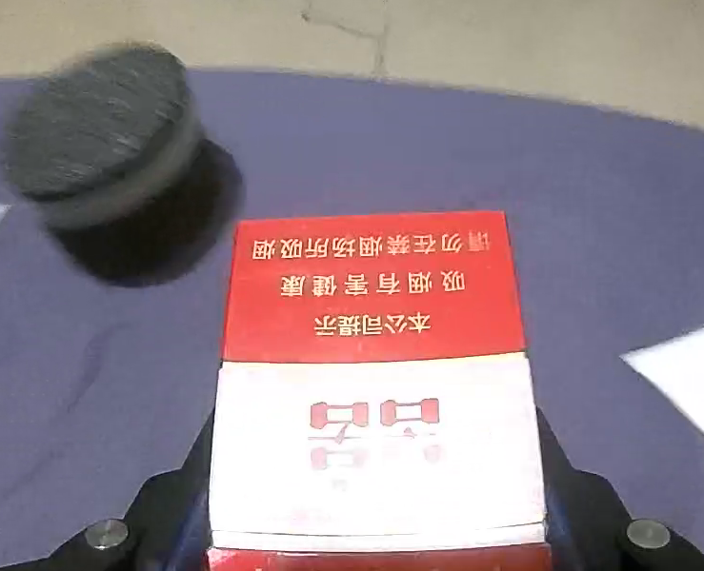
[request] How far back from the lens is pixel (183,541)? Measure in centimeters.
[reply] approx. 8.0 cm
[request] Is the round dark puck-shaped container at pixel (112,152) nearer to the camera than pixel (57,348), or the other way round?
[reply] the round dark puck-shaped container at pixel (112,152)
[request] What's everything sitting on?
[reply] a plain purple-blue cloth
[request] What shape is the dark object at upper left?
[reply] a short, round cylinder
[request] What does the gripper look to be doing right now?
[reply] holding a cigarette pack
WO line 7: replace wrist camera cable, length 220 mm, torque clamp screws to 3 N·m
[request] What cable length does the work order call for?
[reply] 220 mm
